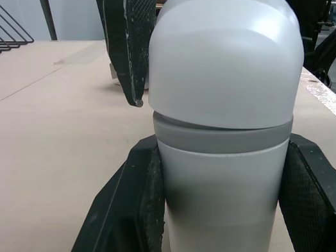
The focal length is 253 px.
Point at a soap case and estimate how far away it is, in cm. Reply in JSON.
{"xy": [224, 98], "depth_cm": 6.3}
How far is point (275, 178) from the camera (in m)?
0.08
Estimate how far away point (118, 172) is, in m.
0.07
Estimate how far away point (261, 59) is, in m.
0.06
